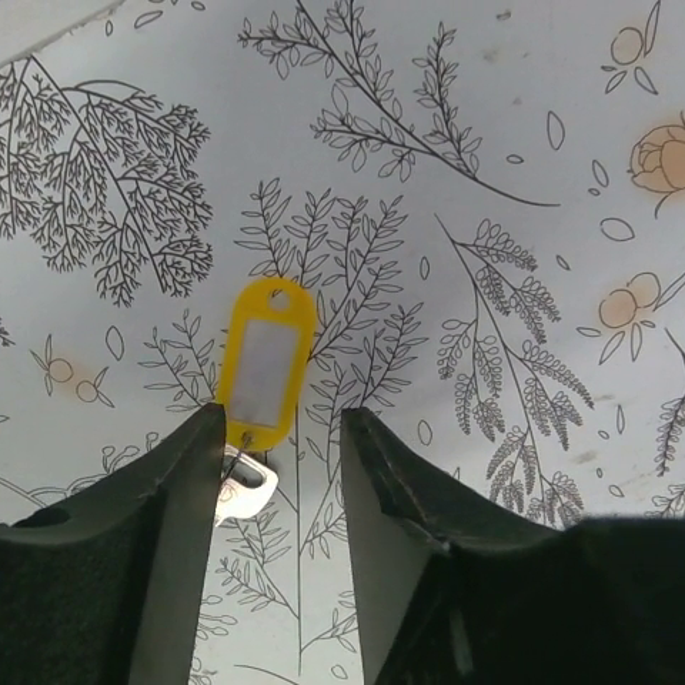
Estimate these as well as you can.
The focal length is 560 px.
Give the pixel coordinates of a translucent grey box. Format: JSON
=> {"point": null}
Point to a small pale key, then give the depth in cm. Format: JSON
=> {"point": [243, 494], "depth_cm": 16.1}
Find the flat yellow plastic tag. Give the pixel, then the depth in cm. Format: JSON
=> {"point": [263, 358], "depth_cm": 15.0}
